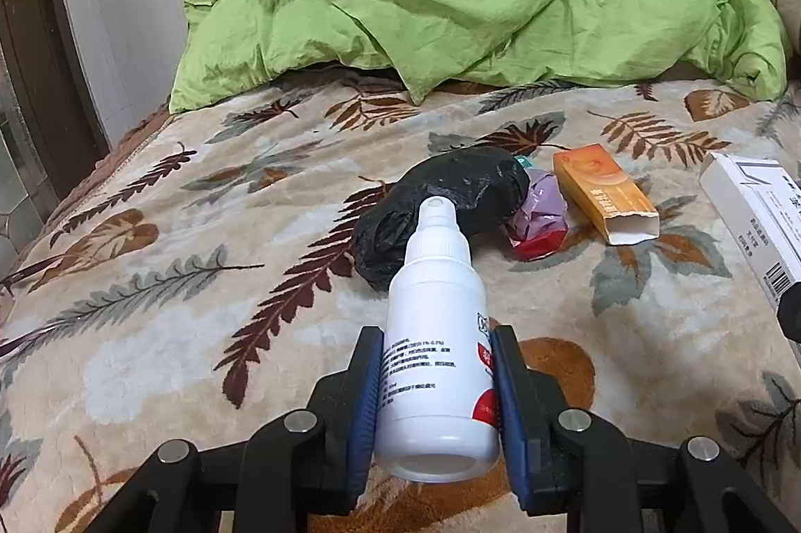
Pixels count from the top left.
**Question:** If the robot collected items in top-down order as shown in the photo, which of the white spray bottle @ (437, 409) or the orange packet @ (588, 174) would be collected later?
(A) the white spray bottle
(B) the orange packet
**Answer:** A

**Question:** If the photo is trimmed a little at a time from the top, which of the orange packet @ (588, 174) or the white spray bottle @ (437, 409) gets cut off first?
(A) the white spray bottle
(B) the orange packet
**Answer:** B

**Question:** When the orange packet @ (588, 174) is spotted after the white spray bottle @ (437, 409) during a straight side-to-side glance across the photo, toward which side, right or left, is the glance moving?
(A) right
(B) left
**Answer:** A

**Question:** Seen from behind a backlit sign showing this photo, does the orange packet @ (588, 174) appear to the left or right of the white spray bottle @ (437, 409)?
(A) left
(B) right
**Answer:** A

